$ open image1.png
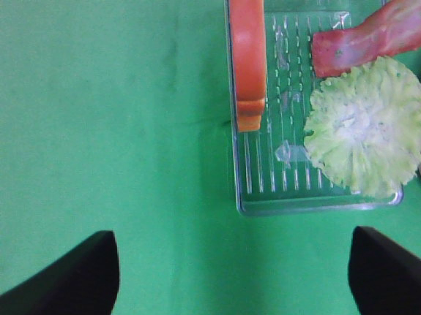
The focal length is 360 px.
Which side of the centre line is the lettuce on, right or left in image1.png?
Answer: Right.
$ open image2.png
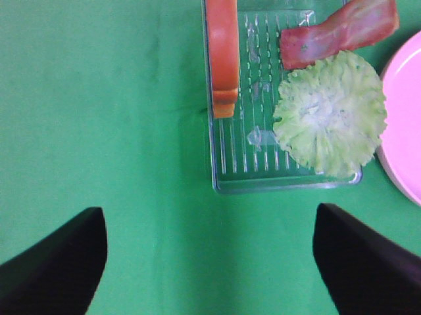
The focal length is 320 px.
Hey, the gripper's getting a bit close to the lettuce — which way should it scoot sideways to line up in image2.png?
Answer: Right.
